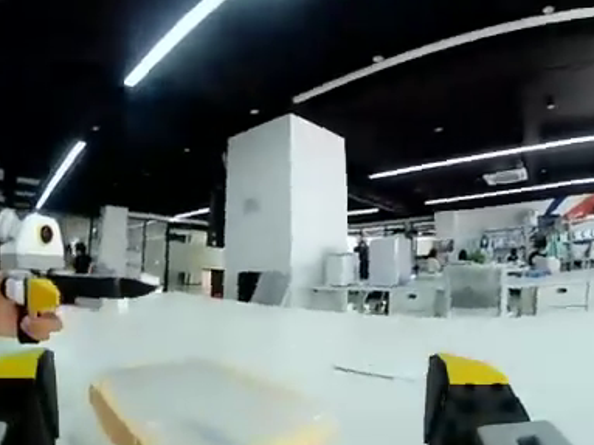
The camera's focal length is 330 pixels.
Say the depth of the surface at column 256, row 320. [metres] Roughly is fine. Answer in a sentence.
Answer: The z-distance from the camera to the surface at column 256, row 320 is 1.1 m.
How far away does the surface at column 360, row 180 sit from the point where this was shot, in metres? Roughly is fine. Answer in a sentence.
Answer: The picture puts the surface at column 360, row 180 at a depth of 5.7 m.
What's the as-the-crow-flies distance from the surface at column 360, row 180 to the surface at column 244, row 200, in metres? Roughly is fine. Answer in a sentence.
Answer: distance from the surface at column 360, row 180 to the surface at column 244, row 200 is roughly 2.5 m
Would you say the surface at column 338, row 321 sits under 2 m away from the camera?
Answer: yes
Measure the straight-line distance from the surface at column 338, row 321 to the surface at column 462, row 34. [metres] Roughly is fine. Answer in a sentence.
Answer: The actual distance between the surface at column 338, row 321 and the surface at column 462, row 34 is close to 2.5 m.
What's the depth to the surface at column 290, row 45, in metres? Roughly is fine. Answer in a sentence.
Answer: By my estimate, the surface at column 290, row 45 is 2.7 m from the camera.
